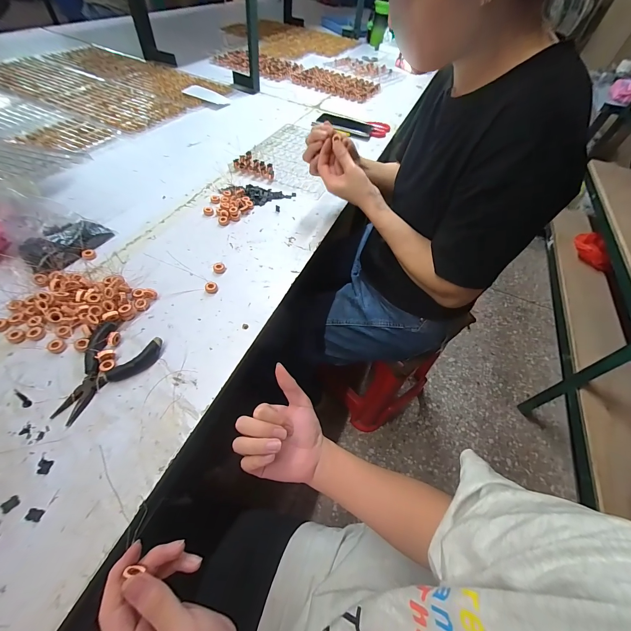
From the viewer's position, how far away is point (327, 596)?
1.159ft

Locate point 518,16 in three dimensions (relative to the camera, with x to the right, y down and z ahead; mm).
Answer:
(238, -350, 342)

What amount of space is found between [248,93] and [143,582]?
1.291 metres

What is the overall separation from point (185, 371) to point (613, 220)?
161.1 cm

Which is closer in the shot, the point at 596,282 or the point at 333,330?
the point at 333,330

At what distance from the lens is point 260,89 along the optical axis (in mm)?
1057

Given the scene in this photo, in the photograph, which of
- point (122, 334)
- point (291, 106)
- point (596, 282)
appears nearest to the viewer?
point (122, 334)

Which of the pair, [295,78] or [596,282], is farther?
[596,282]

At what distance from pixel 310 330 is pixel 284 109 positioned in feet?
2.575

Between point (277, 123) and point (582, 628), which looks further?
point (277, 123)

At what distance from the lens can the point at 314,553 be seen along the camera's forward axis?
1.344 feet

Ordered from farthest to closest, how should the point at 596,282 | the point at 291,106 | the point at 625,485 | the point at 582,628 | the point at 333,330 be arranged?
1. the point at 596,282
2. the point at 291,106
3. the point at 625,485
4. the point at 333,330
5. the point at 582,628

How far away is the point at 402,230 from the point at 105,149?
769mm

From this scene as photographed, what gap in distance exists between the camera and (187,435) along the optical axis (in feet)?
1.083

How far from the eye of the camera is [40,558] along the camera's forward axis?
25.3cm

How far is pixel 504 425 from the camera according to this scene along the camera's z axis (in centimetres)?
116.3

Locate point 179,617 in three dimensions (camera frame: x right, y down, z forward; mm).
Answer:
(-105, 233, 225)

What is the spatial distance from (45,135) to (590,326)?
1.886 meters

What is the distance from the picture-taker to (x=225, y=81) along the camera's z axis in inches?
42.21

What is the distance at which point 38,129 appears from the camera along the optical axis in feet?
2.557

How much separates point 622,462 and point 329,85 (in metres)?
1.558

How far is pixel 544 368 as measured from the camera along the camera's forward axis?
136.3 centimetres

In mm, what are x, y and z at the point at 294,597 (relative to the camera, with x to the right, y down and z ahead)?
(-27, 366, 378)
